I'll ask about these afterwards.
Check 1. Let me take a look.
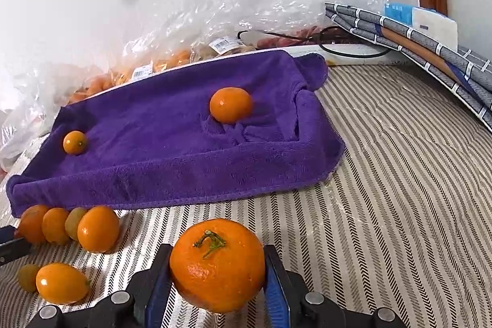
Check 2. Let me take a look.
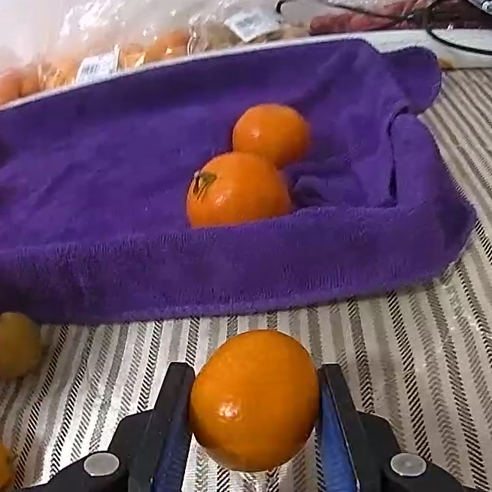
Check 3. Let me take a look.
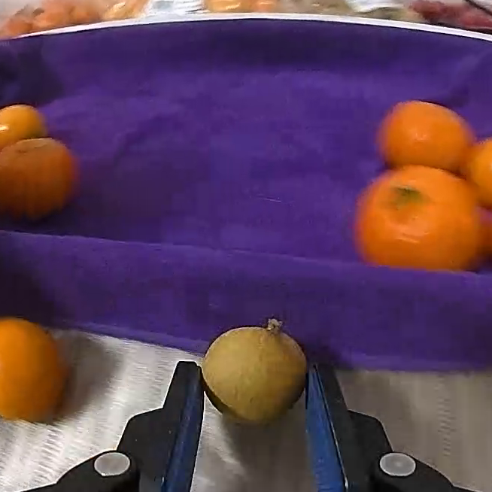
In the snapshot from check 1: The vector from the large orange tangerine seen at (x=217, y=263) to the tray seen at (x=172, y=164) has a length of 8.7 centimeters.
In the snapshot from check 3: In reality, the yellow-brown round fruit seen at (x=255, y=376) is 2.6 centimeters wide.
